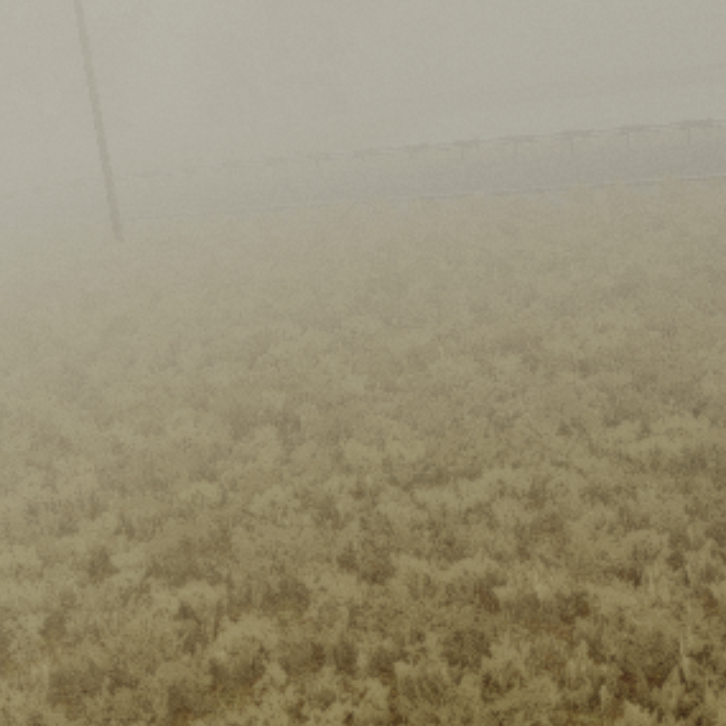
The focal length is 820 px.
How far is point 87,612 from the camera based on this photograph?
25.8 feet

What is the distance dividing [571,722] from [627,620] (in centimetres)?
98

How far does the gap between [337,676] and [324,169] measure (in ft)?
103

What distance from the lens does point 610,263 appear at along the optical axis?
57.4 ft

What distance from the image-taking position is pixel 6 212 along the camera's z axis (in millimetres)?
32629

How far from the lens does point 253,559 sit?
327 inches

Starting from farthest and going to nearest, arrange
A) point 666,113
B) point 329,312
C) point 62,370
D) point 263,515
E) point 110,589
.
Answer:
point 666,113 → point 329,312 → point 62,370 → point 263,515 → point 110,589

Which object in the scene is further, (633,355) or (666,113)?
(666,113)

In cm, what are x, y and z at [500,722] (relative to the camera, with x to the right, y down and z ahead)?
(99, 276, 678)

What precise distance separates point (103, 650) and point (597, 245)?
16.0 meters

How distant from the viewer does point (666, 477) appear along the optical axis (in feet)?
32.2

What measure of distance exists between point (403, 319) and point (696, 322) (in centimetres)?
473

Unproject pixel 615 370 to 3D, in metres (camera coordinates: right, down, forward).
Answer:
(3.62, 0.07, 13.12)

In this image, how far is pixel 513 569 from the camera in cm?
816

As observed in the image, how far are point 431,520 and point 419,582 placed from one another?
175cm

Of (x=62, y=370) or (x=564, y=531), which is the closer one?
(x=564, y=531)

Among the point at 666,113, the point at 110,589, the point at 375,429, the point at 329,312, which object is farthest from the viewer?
the point at 666,113

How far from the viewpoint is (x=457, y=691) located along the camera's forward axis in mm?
6319

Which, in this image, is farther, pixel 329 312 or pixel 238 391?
pixel 329 312

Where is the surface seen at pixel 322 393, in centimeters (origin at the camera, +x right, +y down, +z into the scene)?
(-68, 44, 1234)

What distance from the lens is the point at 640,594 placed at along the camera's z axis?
7.69 m

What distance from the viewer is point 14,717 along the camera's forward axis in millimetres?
6563

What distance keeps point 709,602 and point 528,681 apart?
235 centimetres
